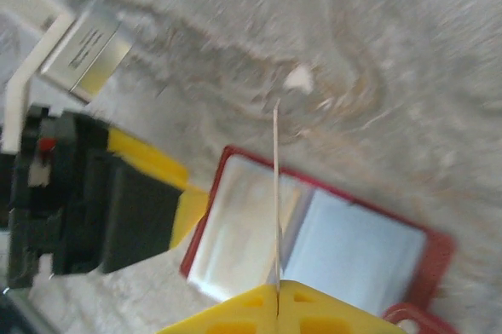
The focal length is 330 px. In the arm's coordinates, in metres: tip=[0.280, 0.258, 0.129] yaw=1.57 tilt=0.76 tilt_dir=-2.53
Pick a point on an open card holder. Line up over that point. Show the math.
Open card holder: at (430, 255)
Where the gripper would land: (365, 264)
Offset right in the picture ≈ 0.031 m
Offset up in the picture ≈ 0.005 m
Picture right, in the arm's axes = (cos(yaw), sin(yaw)) = (cos(1.57), sin(1.57)) = (0.001, 1.000)
Picture up, in the arm's axes = (-sin(yaw), cos(yaw)) = (-1.000, 0.001)
Move = offset right × picture right + offset up × picture up = 0.031 × (0.001, 1.000) + 0.005 × (-1.000, 0.001) = (-0.005, 0.031) m
Target = tip + move = (0.280, 0.258) + (-0.005, 0.031) = (0.275, 0.289) m
Distance to move = √((-0.005)² + 0.031²) = 0.031 m
Already lined up (within 0.02 m)? 0.031 ≥ 0.02, so no
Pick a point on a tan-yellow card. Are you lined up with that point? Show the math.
Tan-yellow card: at (275, 192)
Where the gripper would land: (365, 264)
Offset right in the picture ≈ -0.050 m
Offset up in the picture ≈ 0.041 m
Picture right, in the arm's axes = (cos(yaw), sin(yaw)) = (cos(1.57), sin(1.57)) = (0.001, 1.000)
Picture up, in the arm's axes = (-sin(yaw), cos(yaw)) = (-1.000, 0.001)
Move = offset right × picture right + offset up × picture up = -0.050 × (0.001, 1.000) + 0.041 × (-1.000, 0.001) = (-0.041, -0.050) m
Target = tip + move = (0.280, 0.258) + (-0.041, -0.050) = (0.239, 0.208) m
Distance to move = √((-0.041)² + (-0.050)²) = 0.065 m
Lined up (within 0.02 m)? 0.065 ≥ 0.02, so no
